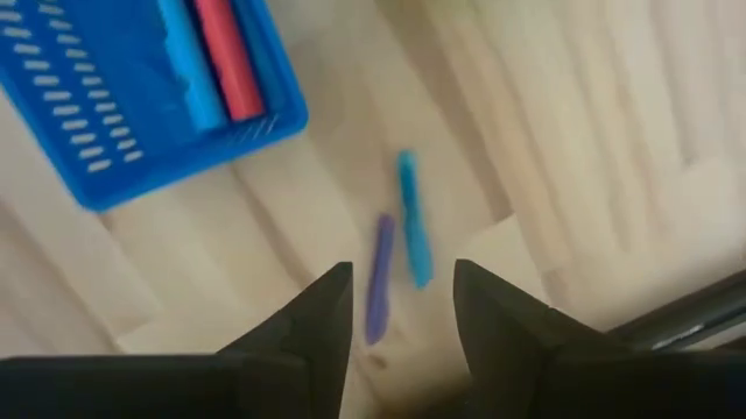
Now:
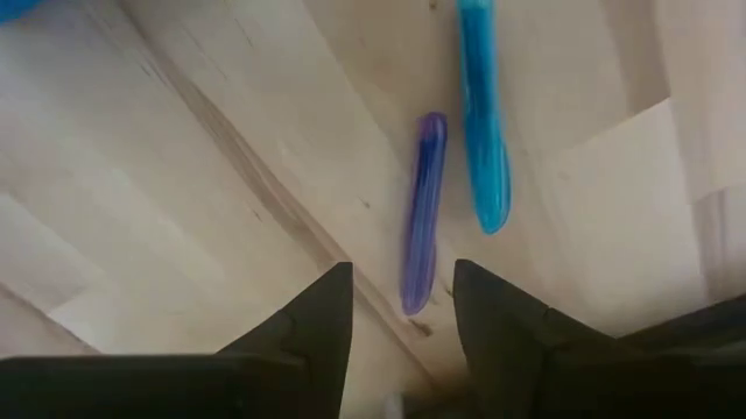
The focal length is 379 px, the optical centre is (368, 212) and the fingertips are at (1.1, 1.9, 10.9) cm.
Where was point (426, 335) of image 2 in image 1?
[382, 368]
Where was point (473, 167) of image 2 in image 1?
[409, 246]
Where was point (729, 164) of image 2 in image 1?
[556, 253]
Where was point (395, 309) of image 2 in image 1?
[360, 344]
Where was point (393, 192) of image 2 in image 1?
[362, 260]
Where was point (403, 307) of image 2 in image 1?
[366, 341]
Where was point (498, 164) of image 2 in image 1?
[423, 245]
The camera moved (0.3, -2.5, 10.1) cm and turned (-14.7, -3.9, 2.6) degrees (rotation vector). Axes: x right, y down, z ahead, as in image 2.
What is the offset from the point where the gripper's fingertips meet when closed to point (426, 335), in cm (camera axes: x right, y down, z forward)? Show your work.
Match in image 1: (382, 368)
Lens distortion: small
Without the rotation = (382, 368) rotated by (14.7, 3.9, -2.6) degrees = (411, 262)
Disparity in y = 262 - 335 = -73 px
Pixels from centre = 262 - 212 = 50 px
Depth = (focal length × move down - pixels from centre × move ahead) / disparity = (379 × (-2.5) - 50 × 10.1) / (-73) = (-947.5 - 505) / (-73) = -1452.5 / (-73) = 19.9 cm
Right of the camera = (x - centre x) × depth / focal length = (426 - 368) × 19.9 / 379 = 3.0 cm
Down from the camera = (y - centre y) × depth / focal length = (335 - 212) × 19.9 / 379 = 6.5 cm
From the fingertips = (right, down, depth) - fingertips = (3.0, 6.5, 19.9) - (1.1, 1.9, 10.9) = (1.9, 4.6, 9.0) cm
Between the fingers? no
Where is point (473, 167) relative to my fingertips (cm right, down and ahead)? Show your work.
Match in image 1: (409, 246)
Lens distortion: small
Without the rotation = (409, 246) rotated by (14.7, 3.9, -2.6) degrees = (435, 145)
Disparity in x = 435 - 473 = -38 px
Pixels from centre = 435 - 368 = 67 px
Depth = (focal length × move right - pixels from centre × move ahead) / disparity = (379 × 0.3 - 67 × 10.1) / (-38) = (113.7 - 676.7) / (-38) = -563 / (-38) = 14.8 cm
Right of the camera = (x - centre x) × depth / focal length = (473 - 368) × 14.8 / 379 = 4.1 cm
Down from the camera = (y - centre y) × depth / focal length = (167 - 212) × 14.8 / 379 = -1.8 cm
From the fingertips = (right, down, depth) - fingertips = (4.1, -1.8, 14.8) - (1.1, 1.9, 10.9) = (3.0, -3.7, 3.9) cm
Between the fingers? no
